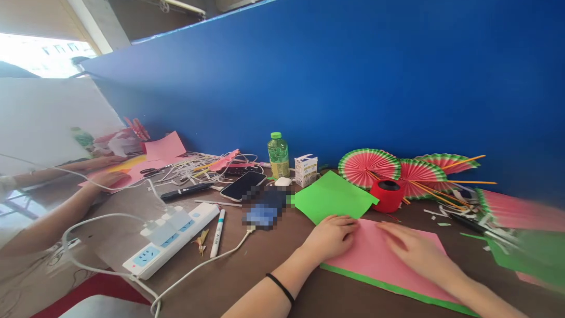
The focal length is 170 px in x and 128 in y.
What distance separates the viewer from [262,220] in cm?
40.2

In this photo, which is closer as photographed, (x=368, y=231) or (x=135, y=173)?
(x=368, y=231)

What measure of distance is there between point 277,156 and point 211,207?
9.97 inches

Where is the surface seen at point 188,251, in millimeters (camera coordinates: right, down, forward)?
(-197, 256, 359)

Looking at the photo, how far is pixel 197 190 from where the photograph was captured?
1.740 ft

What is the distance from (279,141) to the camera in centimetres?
49.2

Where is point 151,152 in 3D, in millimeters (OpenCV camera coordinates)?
(-638, -43, 800)

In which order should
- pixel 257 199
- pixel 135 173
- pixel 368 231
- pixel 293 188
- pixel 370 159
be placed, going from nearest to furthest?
pixel 368 231 < pixel 370 159 < pixel 257 199 < pixel 293 188 < pixel 135 173

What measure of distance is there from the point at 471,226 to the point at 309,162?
37.5cm

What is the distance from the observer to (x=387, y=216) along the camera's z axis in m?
0.401

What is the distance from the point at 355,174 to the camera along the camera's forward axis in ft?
1.519

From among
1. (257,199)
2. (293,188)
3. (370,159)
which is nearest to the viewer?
(370,159)

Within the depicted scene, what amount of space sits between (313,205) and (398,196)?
19.4 cm

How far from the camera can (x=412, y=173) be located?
1.319 ft

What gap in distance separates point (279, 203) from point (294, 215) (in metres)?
0.067

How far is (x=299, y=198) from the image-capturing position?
1.461 feet

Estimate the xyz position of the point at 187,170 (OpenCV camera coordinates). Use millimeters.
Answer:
(-376, 59, 657)

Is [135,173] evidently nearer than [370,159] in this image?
No

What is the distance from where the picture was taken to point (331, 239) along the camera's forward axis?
12.47 inches

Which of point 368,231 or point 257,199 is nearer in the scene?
point 368,231

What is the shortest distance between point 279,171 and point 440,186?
0.424 meters

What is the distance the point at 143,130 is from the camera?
0.761 meters

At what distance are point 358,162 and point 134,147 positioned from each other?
1087mm
